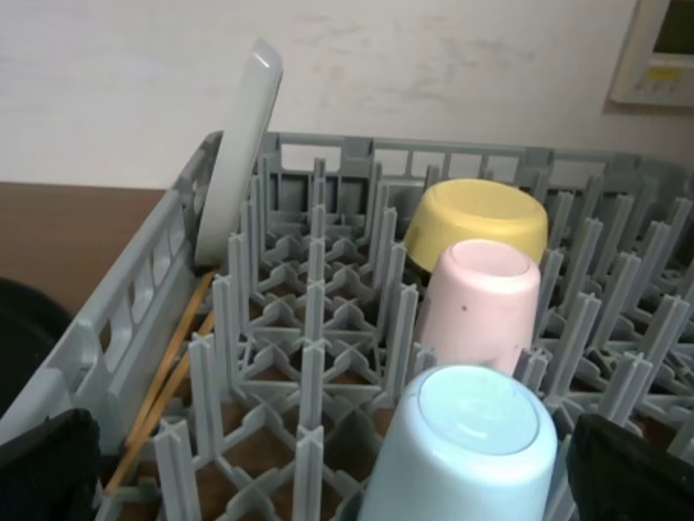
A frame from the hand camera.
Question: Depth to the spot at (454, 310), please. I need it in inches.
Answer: Depth: 10.7 in.

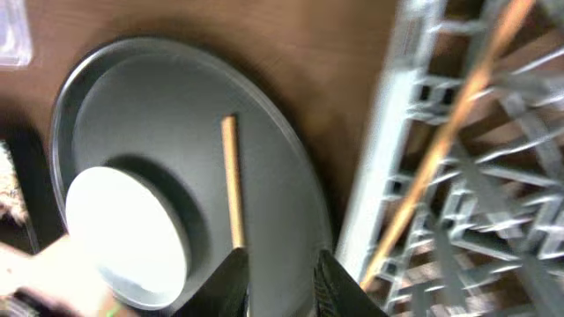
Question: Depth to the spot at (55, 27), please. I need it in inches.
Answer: Depth: 12.6 in.

